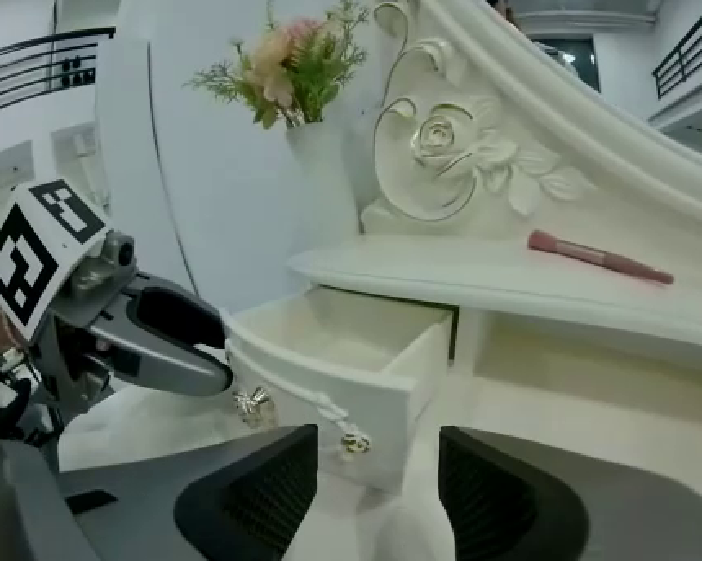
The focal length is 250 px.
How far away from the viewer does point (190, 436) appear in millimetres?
164

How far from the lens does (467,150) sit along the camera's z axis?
0.20 meters

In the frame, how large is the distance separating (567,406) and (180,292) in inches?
12.91

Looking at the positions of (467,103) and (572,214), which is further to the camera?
(467,103)

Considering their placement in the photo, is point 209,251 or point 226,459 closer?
point 226,459

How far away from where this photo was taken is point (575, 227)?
0.16m

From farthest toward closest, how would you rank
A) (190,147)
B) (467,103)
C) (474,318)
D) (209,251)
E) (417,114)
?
(209,251) → (190,147) → (417,114) → (467,103) → (474,318)

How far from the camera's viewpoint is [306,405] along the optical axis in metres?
0.10

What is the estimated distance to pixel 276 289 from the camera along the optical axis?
588 millimetres

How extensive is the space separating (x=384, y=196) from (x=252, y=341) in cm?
22.0

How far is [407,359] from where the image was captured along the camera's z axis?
0.12m

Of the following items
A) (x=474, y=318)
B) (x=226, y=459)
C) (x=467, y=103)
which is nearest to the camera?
(x=226, y=459)

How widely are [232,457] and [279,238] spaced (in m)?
0.48

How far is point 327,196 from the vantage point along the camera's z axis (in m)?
0.31

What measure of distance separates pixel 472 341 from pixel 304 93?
0.30m

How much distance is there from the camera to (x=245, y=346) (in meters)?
0.12

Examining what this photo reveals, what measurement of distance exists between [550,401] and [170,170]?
1.26 metres

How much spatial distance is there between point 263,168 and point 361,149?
0.24m

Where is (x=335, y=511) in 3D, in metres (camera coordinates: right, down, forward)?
(-0.012, 0.125, 0.102)

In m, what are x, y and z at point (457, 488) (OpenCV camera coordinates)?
(0.035, 0.071, 0.062)

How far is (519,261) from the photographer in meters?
0.15

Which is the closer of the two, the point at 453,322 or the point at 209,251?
the point at 453,322

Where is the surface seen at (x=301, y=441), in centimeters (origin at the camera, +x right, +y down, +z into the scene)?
(-1.9, 5.8, 7.9)
